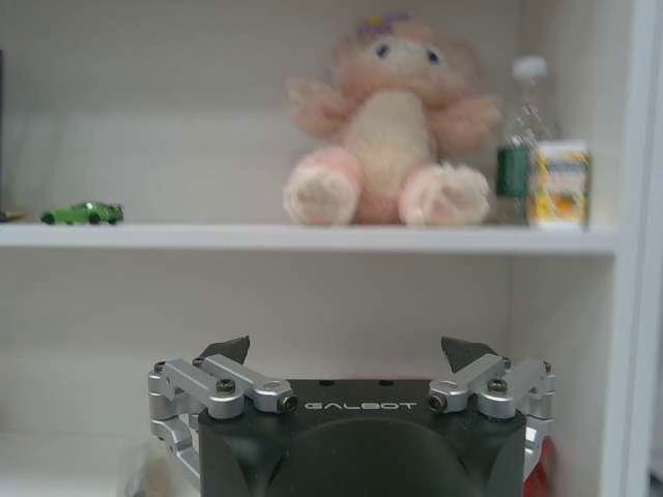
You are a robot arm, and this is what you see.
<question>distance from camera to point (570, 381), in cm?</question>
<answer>Approximately 42.3 centimetres</answer>
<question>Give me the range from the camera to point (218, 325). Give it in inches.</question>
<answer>Approximately 24.0 inches</answer>
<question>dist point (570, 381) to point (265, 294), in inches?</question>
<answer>Approximately 15.5 inches</answer>
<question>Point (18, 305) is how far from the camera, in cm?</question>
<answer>Approximately 64.8 centimetres</answer>
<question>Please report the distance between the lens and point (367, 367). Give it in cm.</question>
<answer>Approximately 58.3 centimetres</answer>
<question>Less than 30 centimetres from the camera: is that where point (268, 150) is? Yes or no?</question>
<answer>No</answer>
